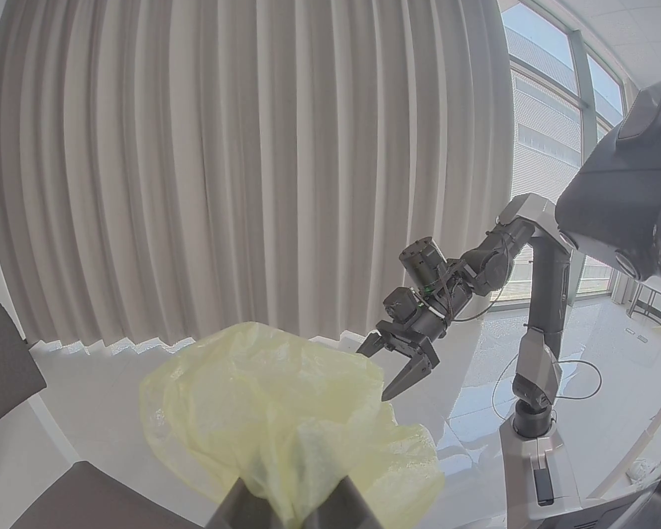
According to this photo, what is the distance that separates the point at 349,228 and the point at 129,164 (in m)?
1.219

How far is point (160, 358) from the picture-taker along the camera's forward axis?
3.964 feet

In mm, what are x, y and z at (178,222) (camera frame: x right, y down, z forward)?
(-752, -227, 1156)

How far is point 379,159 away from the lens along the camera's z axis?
4.177 feet

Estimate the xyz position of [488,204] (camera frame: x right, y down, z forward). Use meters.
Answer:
(0.959, -0.373, 1.463)

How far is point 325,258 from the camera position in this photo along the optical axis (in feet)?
4.571

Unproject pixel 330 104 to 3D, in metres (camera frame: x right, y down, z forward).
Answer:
(0.021, -0.778, 1.170)

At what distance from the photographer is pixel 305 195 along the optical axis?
4.157ft

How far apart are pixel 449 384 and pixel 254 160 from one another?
147.6cm

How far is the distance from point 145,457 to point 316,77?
1.831 metres

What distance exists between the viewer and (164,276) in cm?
122.2

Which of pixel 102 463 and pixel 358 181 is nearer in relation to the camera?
pixel 102 463

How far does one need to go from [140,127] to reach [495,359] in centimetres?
232.2

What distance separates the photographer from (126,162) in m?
1.059

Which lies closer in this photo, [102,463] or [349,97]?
[102,463]

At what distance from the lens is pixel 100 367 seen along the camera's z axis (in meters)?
1.044

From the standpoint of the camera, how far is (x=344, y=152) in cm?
125.3

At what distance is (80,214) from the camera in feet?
3.278

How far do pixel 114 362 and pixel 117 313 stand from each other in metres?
0.308

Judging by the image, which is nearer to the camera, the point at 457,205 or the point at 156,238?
the point at 156,238

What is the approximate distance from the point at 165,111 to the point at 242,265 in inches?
35.62
